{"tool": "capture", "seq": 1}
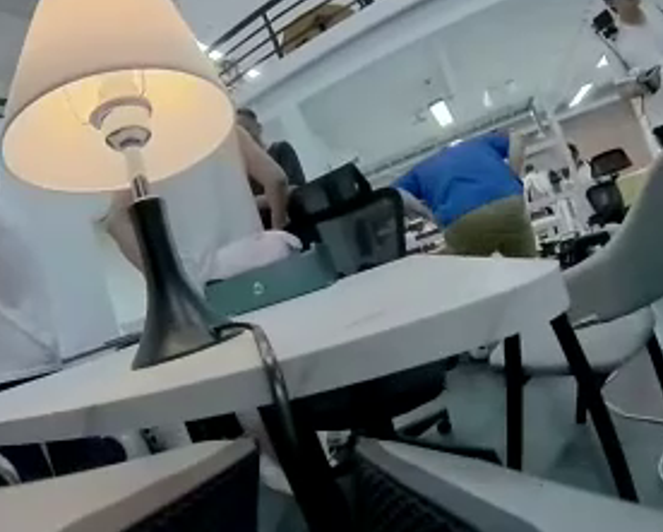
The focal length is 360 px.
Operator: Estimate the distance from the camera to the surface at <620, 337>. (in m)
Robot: around 0.68 m
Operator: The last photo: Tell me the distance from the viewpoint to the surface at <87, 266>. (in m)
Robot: around 2.16 m
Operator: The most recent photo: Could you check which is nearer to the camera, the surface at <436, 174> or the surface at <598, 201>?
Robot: the surface at <436, 174>
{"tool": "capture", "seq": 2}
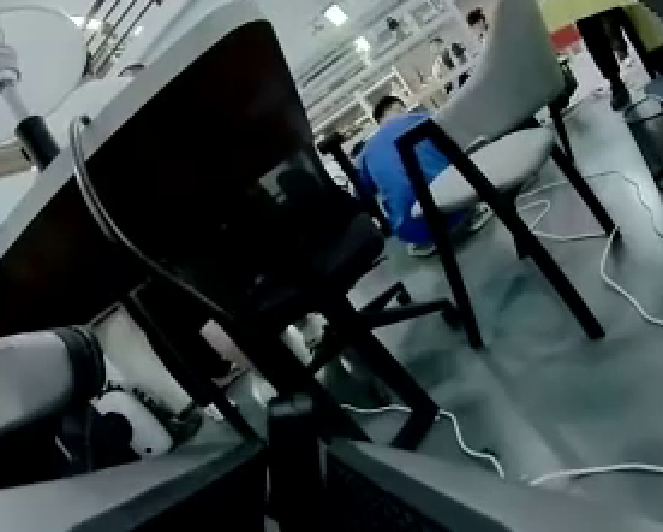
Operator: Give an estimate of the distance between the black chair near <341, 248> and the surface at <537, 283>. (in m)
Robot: around 0.63 m
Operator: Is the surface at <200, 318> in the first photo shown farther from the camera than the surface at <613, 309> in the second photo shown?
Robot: no
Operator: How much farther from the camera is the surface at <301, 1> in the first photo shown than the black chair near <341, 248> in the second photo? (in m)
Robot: 2.28 m
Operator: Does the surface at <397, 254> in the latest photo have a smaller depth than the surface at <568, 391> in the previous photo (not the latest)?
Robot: no
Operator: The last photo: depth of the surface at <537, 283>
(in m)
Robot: around 1.09 m
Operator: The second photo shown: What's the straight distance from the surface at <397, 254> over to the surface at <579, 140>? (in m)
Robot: around 1.24 m
